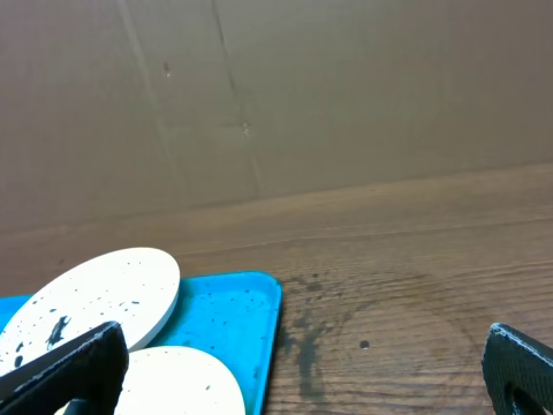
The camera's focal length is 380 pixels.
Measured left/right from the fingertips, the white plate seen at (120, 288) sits 21.7cm left.
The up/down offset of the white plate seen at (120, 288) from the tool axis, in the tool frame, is 19.9cm down.
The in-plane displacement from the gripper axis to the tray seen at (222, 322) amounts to 8.2cm left and 19.1cm down.
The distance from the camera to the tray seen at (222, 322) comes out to 37.6cm.
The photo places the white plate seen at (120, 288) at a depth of 43.7cm.
